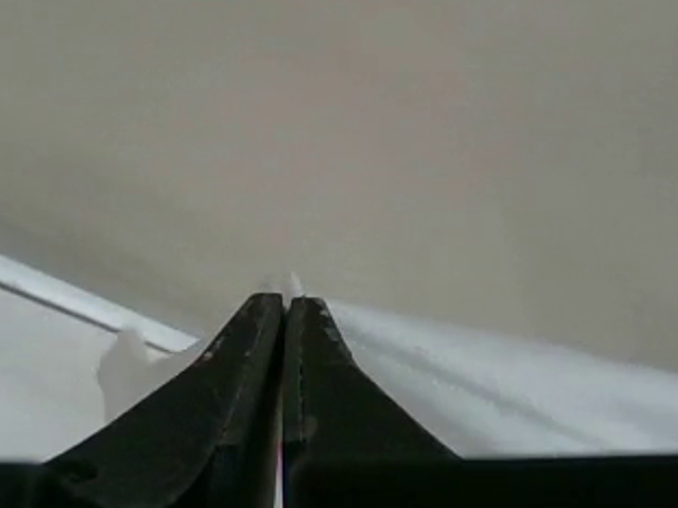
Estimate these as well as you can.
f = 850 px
[INFO] additional distance point <424, 135> beyond point <168, 9>: 3 inches
[INFO] point <485, 261> distance from viewpoint: 24 inches
[INFO] distance point <424, 135> to point <485, 261>: 6 inches
